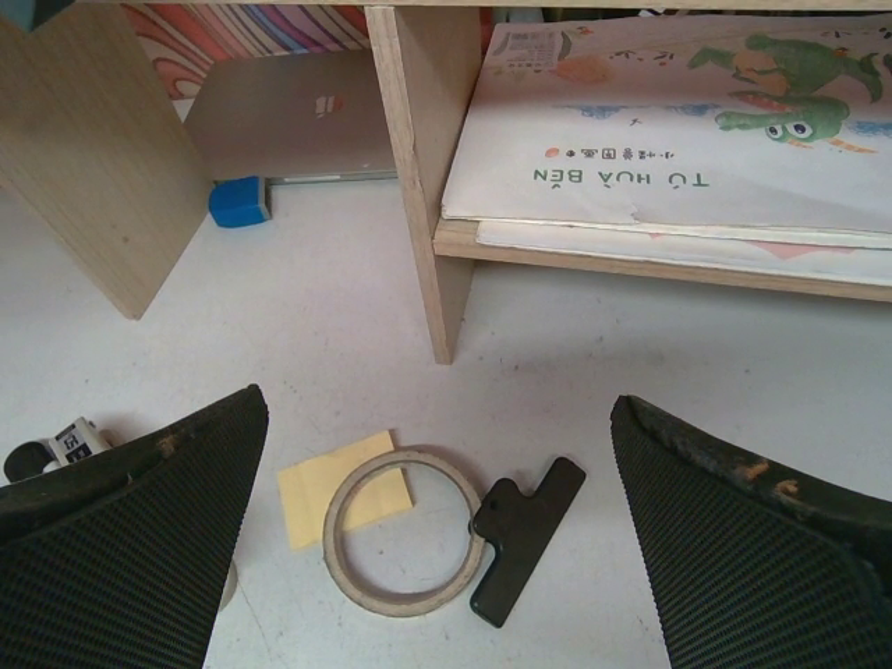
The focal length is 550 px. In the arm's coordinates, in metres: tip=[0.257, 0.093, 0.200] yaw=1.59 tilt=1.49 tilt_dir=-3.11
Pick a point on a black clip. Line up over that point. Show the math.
Black clip: pixel (523, 537)
Where the gripper would land: (475, 568)
Error right in the image ≈ 0.026 m
Error up in the image ≈ 0.015 m
Image right, in the arm's axes = (cos(yaw), sin(yaw)) = (cos(1.59), sin(1.59)) = (-0.019, 1.000)
Image up, in the arm's axes = (-sin(yaw), cos(yaw)) = (-1.000, -0.019)
Move = error right × image right + error up × image up = 0.026 × (-0.019, 1.000) + 0.015 × (-1.000, -0.019) = (-0.015, 0.026) m
New position = tip + move = (0.257, 0.093) + (-0.015, 0.026) = (0.242, 0.119) m
Distance to move = √((-0.015)² + 0.026²) = 0.030 m
Lined up before moving (within 0.02 m)? 0.030 ≥ 0.02, so no
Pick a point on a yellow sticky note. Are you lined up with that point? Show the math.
Yellow sticky note: pixel (332, 484)
Where the gripper would land: (475, 568)
Error right in the image ≈ -0.088 m
Error up in the image ≈ 0.051 m
Image right, in the arm's axes = (cos(yaw), sin(yaw)) = (cos(1.59), sin(1.59)) = (-0.019, 1.000)
Image up, in the arm's axes = (-sin(yaw), cos(yaw)) = (-1.000, -0.019)
Move = error right × image right + error up × image up = -0.088 × (-0.019, 1.000) + 0.051 × (-1.000, -0.019) = (-0.049, -0.089) m
New position = tip + move = (0.257, 0.093) + (-0.049, -0.089) = (0.208, 0.004) m
Distance to move = √((-0.049)² + (-0.089)²) = 0.102 m
Lined up (within 0.02 m)? 0.102 ≥ 0.02, so no
